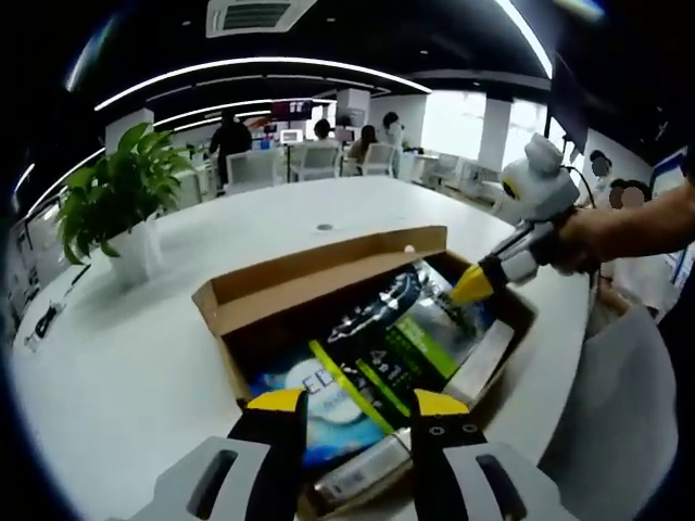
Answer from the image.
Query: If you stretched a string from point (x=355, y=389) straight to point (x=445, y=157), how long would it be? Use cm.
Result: Close to 476.8 centimetres.
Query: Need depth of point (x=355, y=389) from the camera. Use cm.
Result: 18.7 centimetres or so.
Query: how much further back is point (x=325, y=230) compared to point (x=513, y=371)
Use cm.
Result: Point (x=325, y=230) sits 30.0 centimetres further back.
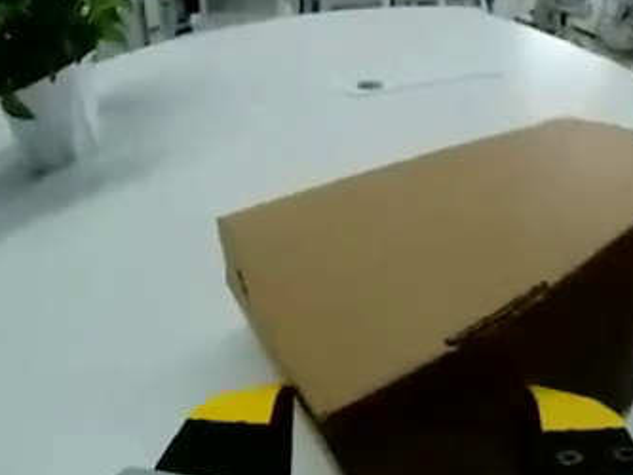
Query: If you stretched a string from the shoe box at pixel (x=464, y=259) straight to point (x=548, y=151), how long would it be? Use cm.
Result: Close to 11.6 centimetres.
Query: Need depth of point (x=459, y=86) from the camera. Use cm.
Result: 57.5 centimetres or so.
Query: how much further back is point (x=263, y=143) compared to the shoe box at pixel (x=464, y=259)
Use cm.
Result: Point (x=263, y=143) sits 34.3 centimetres further back.
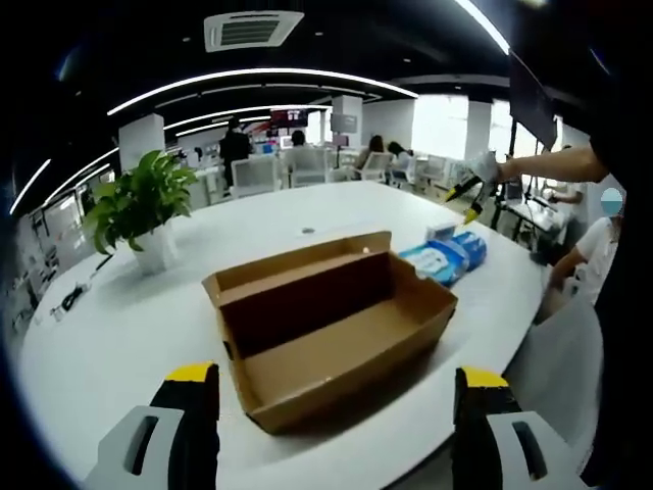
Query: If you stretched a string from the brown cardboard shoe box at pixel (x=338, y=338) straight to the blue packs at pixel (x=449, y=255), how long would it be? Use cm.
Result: Close to 33.2 centimetres.
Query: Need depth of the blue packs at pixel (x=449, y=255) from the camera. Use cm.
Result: 46.8 centimetres or so.
